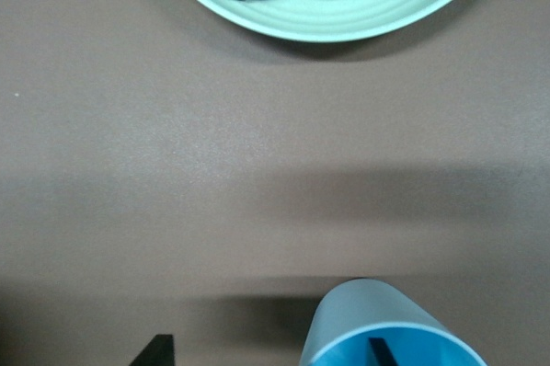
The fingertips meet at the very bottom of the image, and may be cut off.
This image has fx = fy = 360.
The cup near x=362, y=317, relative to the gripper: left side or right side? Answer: right
